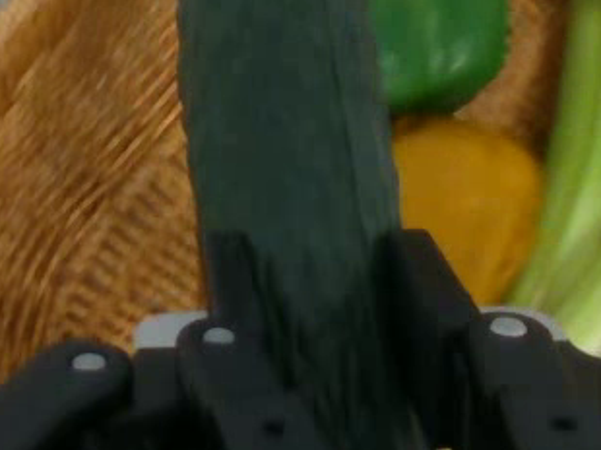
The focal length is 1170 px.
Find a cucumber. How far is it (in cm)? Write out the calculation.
Pixel: (285, 92)
Edge pixels: (183, 104), (381, 79)
Size in the image = sqrt((381 - 183)^2 + (104 - 79)^2) = 200 px
True size ≈ 3.4 cm
Distance = focal length * true size / size in the image = 1170 * 3.4 / 200 = 19.9 cm
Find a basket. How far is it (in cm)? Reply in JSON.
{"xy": [10, 225], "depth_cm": 35.0}
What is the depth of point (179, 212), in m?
0.365
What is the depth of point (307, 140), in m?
0.188
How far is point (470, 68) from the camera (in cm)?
32.4
